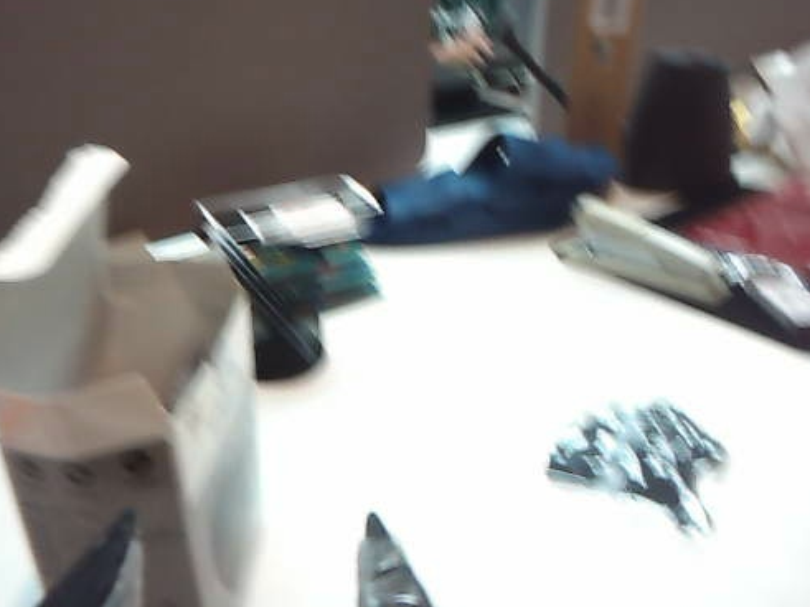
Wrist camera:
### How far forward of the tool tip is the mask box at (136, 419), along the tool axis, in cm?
Approximately 16.3 cm

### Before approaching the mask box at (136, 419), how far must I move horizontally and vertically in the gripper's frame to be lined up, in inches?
Left 2.6 in, then down 5.1 in

